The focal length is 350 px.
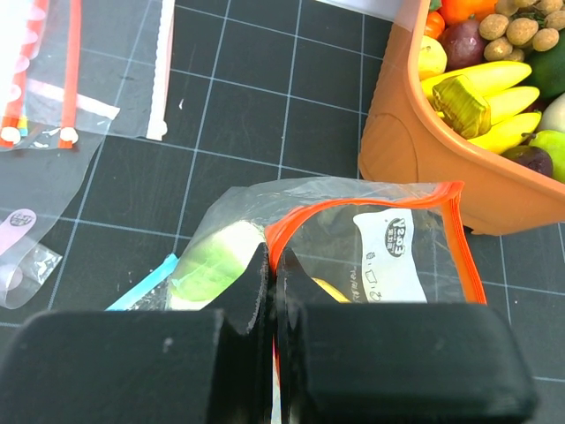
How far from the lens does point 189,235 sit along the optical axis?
382 mm

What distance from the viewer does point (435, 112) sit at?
0.29 meters

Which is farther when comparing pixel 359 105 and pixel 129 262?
pixel 359 105

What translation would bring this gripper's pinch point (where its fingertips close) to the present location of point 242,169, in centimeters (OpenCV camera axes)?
(-4.6, -7.2, 27.1)

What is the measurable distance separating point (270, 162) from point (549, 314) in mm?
416

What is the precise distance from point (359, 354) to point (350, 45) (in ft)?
1.86

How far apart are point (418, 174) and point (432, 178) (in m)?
0.01

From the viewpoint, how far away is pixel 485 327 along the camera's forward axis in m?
0.03

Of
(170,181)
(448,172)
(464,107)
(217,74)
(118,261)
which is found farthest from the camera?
(217,74)

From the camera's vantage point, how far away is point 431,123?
11.42 inches

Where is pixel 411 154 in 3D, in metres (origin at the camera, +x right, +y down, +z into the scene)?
(0.127, -0.059, 0.342)

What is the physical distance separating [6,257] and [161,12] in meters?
0.35

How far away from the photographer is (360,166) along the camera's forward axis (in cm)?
45.1

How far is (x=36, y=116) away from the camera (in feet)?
1.24

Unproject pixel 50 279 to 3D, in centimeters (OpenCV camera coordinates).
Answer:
(-22.9, 6.5, 33.8)

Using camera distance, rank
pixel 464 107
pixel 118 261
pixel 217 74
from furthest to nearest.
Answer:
pixel 217 74, pixel 118 261, pixel 464 107

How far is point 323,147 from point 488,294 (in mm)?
284

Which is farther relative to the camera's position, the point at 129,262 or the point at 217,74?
the point at 217,74

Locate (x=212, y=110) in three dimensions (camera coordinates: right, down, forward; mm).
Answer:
(-90, -130, 436)

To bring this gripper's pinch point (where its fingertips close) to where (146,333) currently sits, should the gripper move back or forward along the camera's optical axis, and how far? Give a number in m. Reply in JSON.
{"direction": "back", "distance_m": 0.117}

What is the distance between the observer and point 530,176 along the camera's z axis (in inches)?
11.52

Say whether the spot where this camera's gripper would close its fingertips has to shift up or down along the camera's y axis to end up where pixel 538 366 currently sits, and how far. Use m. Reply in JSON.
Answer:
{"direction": "down", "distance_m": 0.170}

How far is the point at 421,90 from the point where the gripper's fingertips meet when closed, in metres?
0.23

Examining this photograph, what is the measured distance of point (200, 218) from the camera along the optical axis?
0.39m

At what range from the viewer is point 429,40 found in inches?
15.83

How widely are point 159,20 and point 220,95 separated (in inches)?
5.31

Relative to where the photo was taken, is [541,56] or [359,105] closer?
[541,56]
